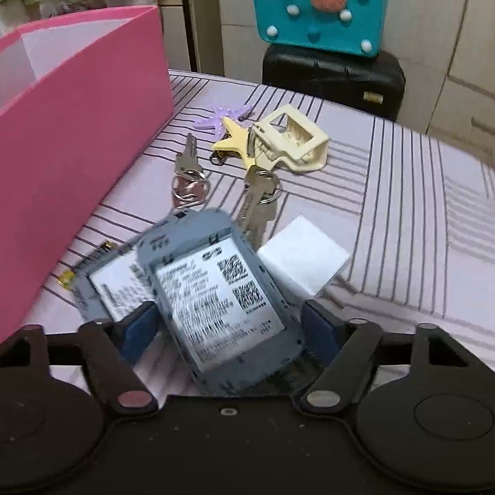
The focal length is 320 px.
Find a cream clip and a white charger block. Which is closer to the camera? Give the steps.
Cream clip: at (293, 140), depth ≈ 24.0 cm
White charger block: at (303, 257), depth ≈ 17.1 cm
Compare the depths: 17.1 < 24.0
Closer: white charger block
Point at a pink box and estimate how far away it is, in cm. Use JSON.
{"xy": [19, 195], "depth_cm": 15.2}
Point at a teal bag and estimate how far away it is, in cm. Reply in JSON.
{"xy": [318, 11], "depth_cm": 58.2}
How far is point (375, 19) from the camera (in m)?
0.541
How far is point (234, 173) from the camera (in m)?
0.244
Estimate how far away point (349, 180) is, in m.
0.237
